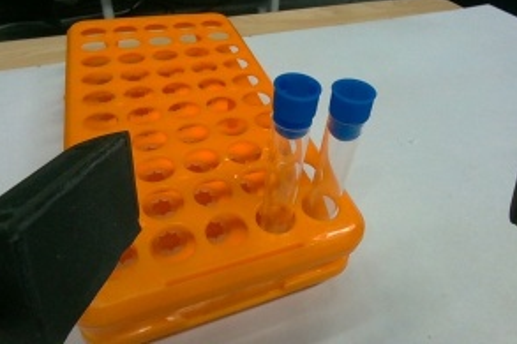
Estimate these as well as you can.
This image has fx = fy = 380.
Q1. Starting from the centre of the picture, which direction leads toward the orange rack located at (170, 83), left or right?
(A) left (B) right
A1. (A) left

Q2. If the orange rack located at (170, 83) gets towed away from the middle of the image, which side goes last, right or left?
(A) right (B) left
A2. (A) right

